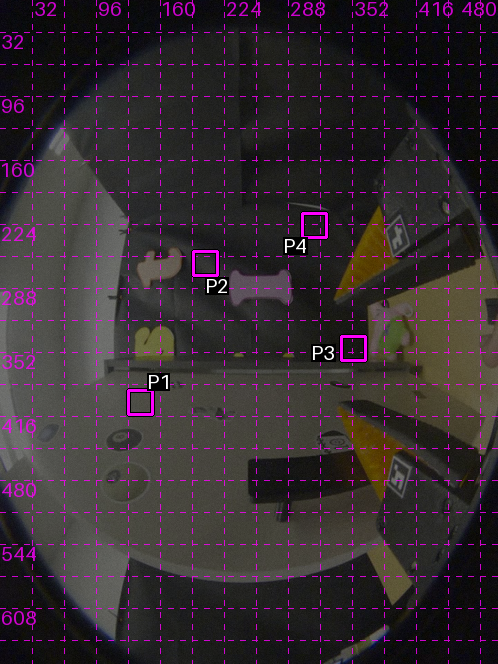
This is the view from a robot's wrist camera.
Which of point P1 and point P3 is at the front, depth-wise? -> point P1
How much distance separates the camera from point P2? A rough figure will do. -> 96 centimetres
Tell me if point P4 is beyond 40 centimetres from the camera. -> yep
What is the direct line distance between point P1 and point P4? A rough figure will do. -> 107 centimetres
